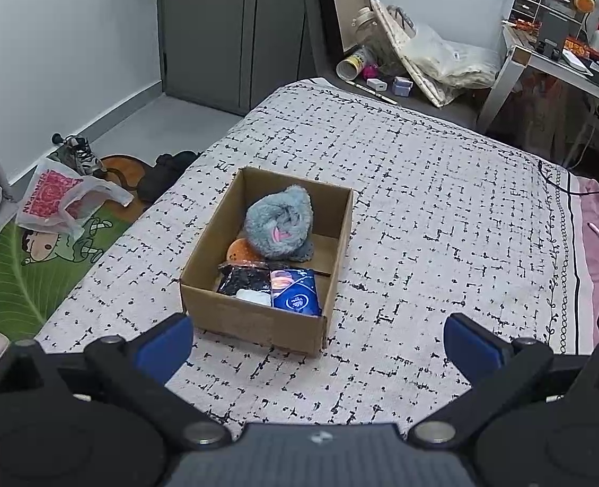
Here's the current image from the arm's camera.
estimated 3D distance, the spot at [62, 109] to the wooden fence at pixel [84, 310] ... wooden fence not visible
